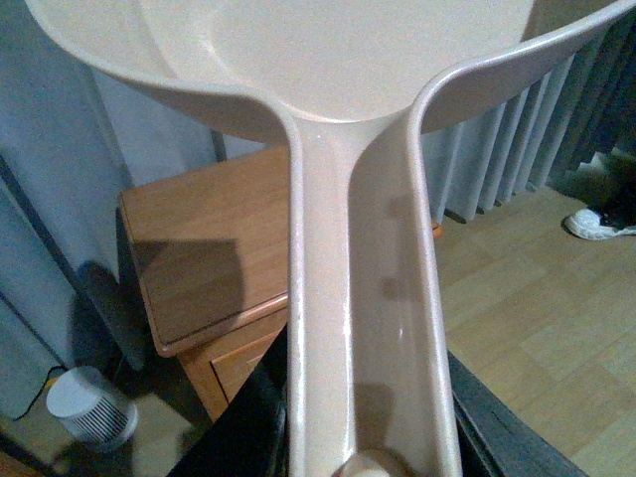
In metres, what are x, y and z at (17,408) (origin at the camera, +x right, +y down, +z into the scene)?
(-0.685, 0.377, 0.897)

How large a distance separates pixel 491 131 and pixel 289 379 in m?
1.244

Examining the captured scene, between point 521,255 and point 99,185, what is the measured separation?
1.215 meters

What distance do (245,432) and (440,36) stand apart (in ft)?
0.529

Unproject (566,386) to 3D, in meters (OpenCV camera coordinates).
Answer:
(0.614, 0.351, 0.969)

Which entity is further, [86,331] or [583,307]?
[583,307]

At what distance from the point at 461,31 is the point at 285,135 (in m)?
0.114

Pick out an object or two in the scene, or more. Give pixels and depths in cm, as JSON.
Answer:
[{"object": "white ribbed canister", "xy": [88, 408], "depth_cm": 78.4}, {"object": "dustpan", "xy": [364, 299], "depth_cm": 9.0}]

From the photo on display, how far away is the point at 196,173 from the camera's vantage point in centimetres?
79.6

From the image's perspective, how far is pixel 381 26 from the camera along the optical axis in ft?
0.537

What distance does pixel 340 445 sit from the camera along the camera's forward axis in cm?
7.8

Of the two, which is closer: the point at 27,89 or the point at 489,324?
the point at 27,89

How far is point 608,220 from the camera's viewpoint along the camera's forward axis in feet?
4.476

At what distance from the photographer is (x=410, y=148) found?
81mm

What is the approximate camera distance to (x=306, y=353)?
0.070 meters

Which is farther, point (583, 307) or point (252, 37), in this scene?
point (583, 307)

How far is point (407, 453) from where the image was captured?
7.1 centimetres

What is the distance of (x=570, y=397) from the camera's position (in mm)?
949
